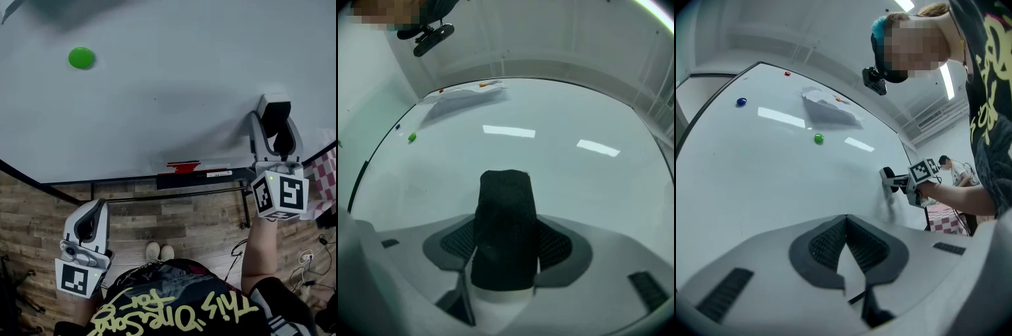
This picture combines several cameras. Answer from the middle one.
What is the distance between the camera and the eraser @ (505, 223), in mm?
Its depth is about 79 mm.
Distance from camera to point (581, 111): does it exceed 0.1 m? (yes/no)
yes
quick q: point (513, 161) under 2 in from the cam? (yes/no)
no
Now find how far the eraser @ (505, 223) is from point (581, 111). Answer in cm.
Somewhere around 28 cm.
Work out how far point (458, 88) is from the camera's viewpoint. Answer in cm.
Depth: 33 cm.
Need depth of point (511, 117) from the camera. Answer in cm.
Roughly 19 cm.
